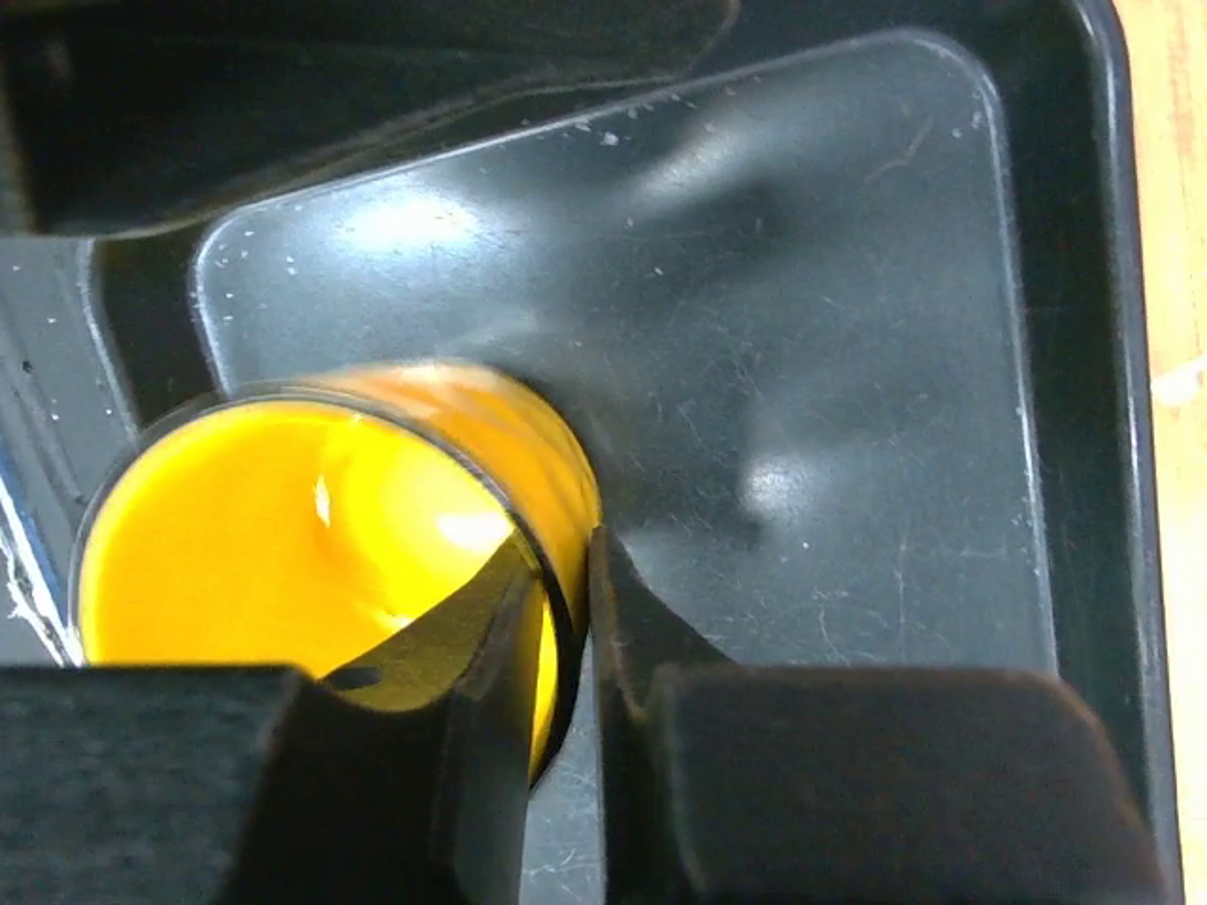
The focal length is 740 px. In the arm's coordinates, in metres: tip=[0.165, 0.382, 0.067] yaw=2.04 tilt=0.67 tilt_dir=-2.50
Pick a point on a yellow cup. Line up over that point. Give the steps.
Yellow cup: pixel (287, 523)
Where the gripper would land: (566, 543)
Gap right in the picture ≈ -0.073 m
Gap up in the picture ≈ -0.005 m (measured in the arm's xy plane; from this camera angle, the point appears above the landing spot)
Picture right, in the arm's axes = (cos(yaw), sin(yaw)) = (cos(2.04), sin(2.04)) = (-0.452, 0.892)
Picture up, in the arm's axes = (-sin(yaw), cos(yaw)) = (-0.892, -0.452)
Move = gap right · picture right + gap up · picture up = -0.073 · (-0.452, 0.892) + (-0.005) · (-0.892, -0.452) = (0.037, -0.063) m
Target = tip + move = (0.165, 0.382) + (0.037, -0.063) = (0.202, 0.319) m
Length of the move = √(0.037² + (-0.063)²) = 0.073 m
Lined up to begin with (within 0.02 m)? 0.073 ≥ 0.02, so no
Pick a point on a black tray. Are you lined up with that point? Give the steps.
Black tray: pixel (819, 281)
Where the gripper would land: (566, 543)
Gap right in the picture ≈ 0.054 m
Gap up in the picture ≈ 0.053 m
Picture right, in the arm's axes = (cos(yaw), sin(yaw)) = (cos(2.04), sin(2.04)) = (-0.452, 0.892)
Picture up, in the arm's axes = (-sin(yaw), cos(yaw)) = (-0.892, -0.452)
Move = gap right · picture right + gap up · picture up = 0.054 · (-0.452, 0.892) + 0.053 · (-0.892, -0.452) = (-0.072, 0.024) m
Target = tip + move = (0.165, 0.382) + (-0.072, 0.024) = (0.093, 0.406) m
Length of the move = √((-0.072)² + 0.024²) = 0.076 m
Lined up (within 0.02 m)? 0.076 ≥ 0.02, so no
